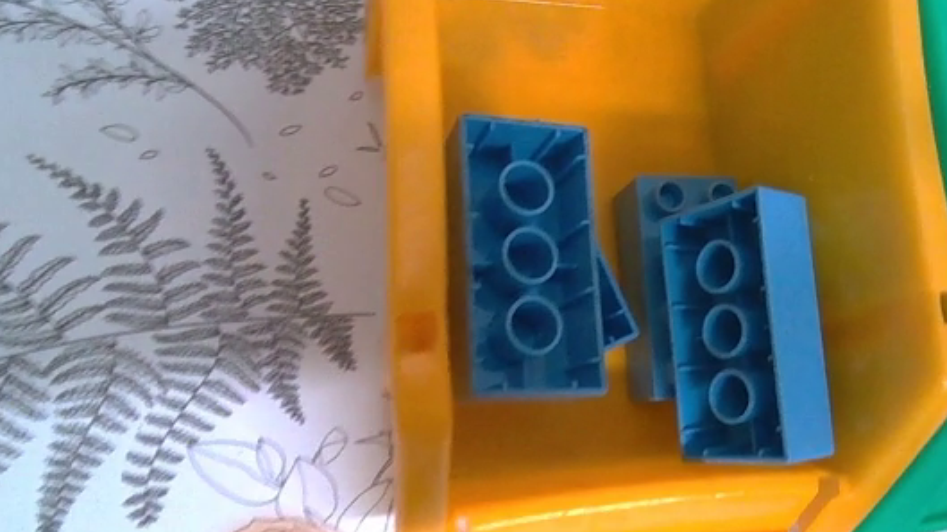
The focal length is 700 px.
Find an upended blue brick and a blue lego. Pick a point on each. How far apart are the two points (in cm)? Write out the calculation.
Upended blue brick: pixel (525, 172), depth ≈ 16.2 cm
Blue lego: pixel (752, 396), depth ≈ 16.2 cm
Difference in the image plane ≈ 7.4 cm
Depth difference = 16.2 − 16.2 = 0.0 cm
Distance = √(difference in the image plane² + depth difference²) = √(7.4² + 0.0²) = 7.4 cm
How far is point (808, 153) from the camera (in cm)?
18.1
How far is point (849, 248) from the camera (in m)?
0.169
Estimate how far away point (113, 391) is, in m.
0.178
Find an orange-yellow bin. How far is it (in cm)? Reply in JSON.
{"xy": [743, 47], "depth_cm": 20.5}
